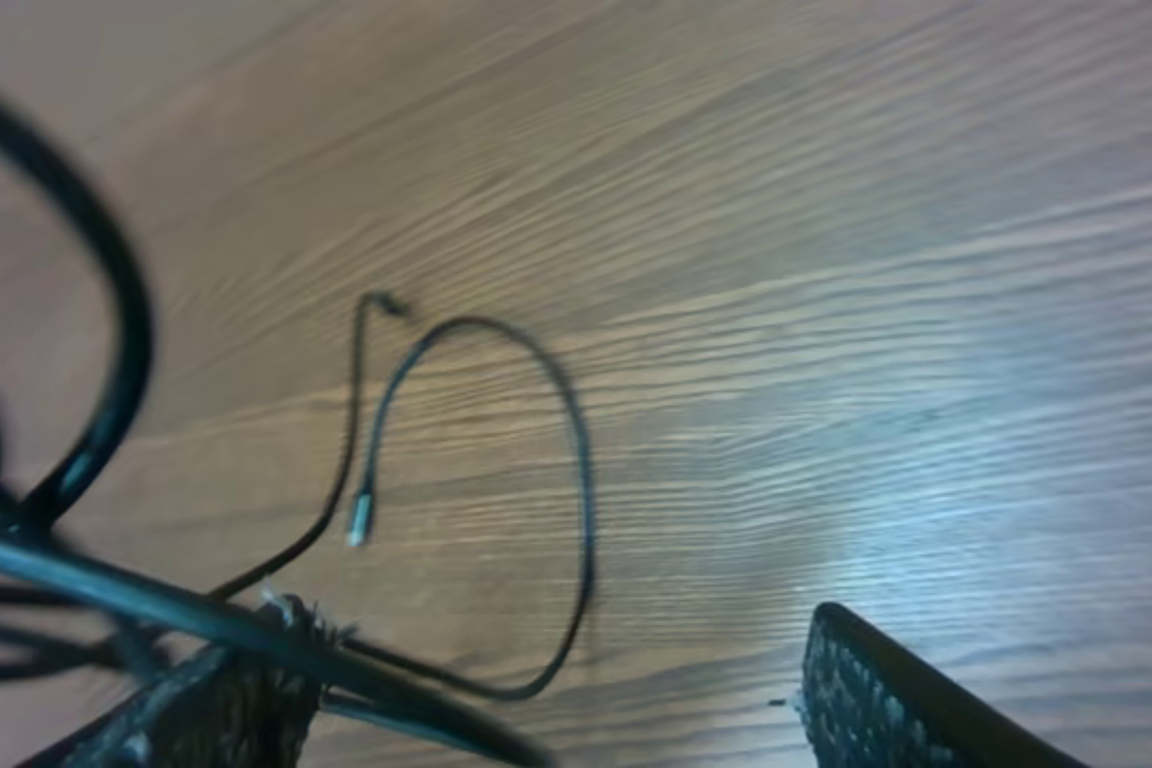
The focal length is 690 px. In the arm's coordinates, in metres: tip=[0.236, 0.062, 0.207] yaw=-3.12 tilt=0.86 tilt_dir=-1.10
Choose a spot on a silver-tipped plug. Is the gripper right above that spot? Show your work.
Silver-tipped plug: pixel (359, 519)
Spot straight below the gripper: (816, 622)
Gap right in the picture ≈ -0.255 m
Gap up in the picture ≈ 0.057 m
Picture right, in the arm's axes = (cos(yaw), sin(yaw)) = (cos(-3.12), sin(-3.12)) = (-1.000, -0.022)
Picture up, in the arm's axes = (-sin(yaw), cos(yaw)) = (0.022, -1.000)
Move = gap right · picture right + gap up · picture up = -0.255 · (-1.000, -0.022) + 0.057 · (0.022, -1.000) = (0.256, -0.051) m
Goal = tip + move = (0.236, 0.062) + (0.256, -0.051) = (0.492, 0.011) m
Distance to move = √(0.256² + (-0.051)²) = 0.261 m
Lined up (within 0.02 m)? 0.261 ≥ 0.02, so no
